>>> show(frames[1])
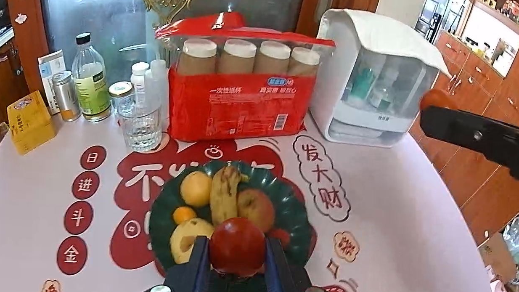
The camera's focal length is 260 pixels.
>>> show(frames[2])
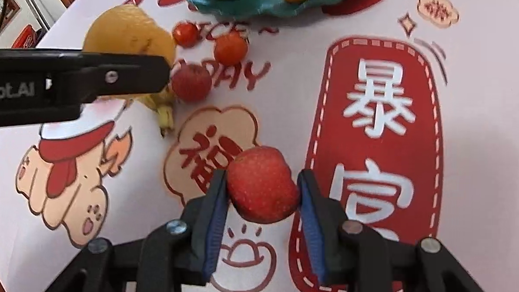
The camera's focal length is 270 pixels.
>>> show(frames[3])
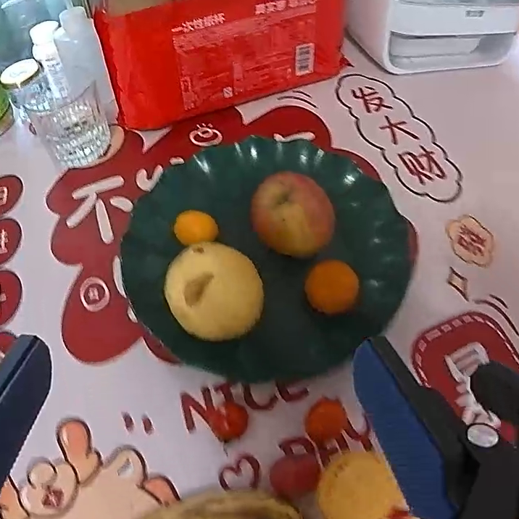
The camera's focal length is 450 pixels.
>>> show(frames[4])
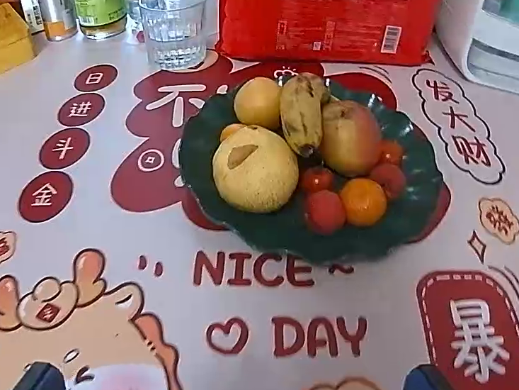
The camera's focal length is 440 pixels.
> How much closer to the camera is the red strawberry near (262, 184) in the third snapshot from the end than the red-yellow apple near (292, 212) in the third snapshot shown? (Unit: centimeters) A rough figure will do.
22
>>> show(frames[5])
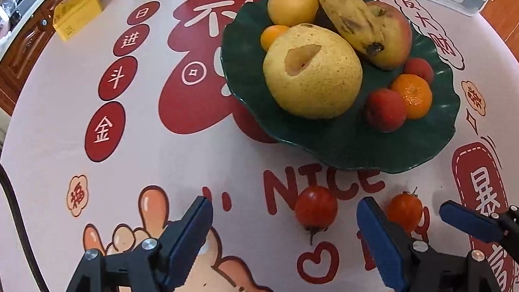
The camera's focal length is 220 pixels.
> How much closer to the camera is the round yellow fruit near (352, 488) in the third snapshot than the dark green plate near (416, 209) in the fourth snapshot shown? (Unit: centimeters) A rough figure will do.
13
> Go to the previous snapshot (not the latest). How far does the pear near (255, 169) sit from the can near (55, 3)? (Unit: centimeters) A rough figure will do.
45
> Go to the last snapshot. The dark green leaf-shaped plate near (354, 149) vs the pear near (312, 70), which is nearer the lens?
pear
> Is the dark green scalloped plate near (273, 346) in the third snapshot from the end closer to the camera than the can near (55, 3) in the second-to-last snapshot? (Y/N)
Y
